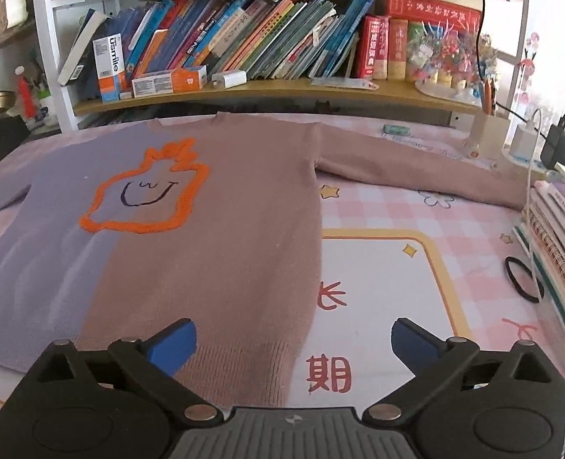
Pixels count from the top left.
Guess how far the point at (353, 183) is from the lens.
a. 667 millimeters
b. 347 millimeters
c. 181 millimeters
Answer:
b
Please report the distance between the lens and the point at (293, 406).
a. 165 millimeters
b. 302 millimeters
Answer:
a
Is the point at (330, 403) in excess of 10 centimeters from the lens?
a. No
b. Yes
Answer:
b
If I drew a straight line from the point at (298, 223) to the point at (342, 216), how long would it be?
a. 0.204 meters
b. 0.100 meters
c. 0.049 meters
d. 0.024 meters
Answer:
c
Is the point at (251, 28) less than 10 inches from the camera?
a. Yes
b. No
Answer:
b
